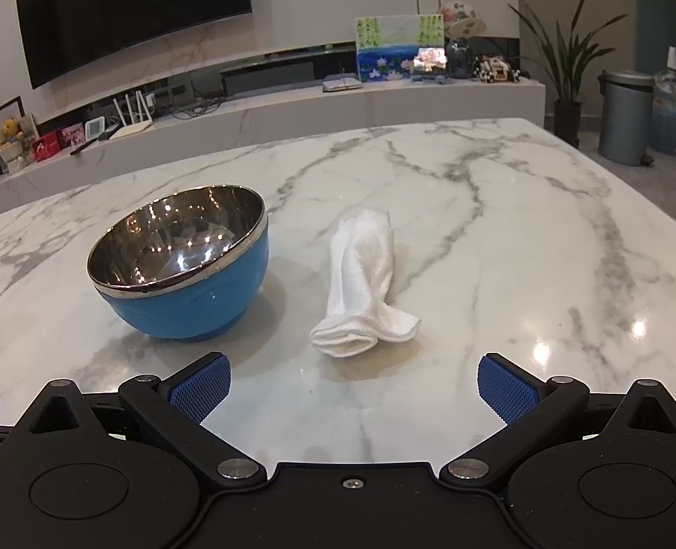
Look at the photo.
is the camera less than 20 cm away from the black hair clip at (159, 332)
I can't find the black hair clip in this picture.

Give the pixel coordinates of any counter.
(514, 235)

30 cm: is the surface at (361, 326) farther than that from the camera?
no

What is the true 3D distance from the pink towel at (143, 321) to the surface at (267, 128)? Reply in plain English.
I can't tell, because I don't see any pink towel.

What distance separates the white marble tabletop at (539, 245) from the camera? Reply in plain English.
Around 32.9 cm.

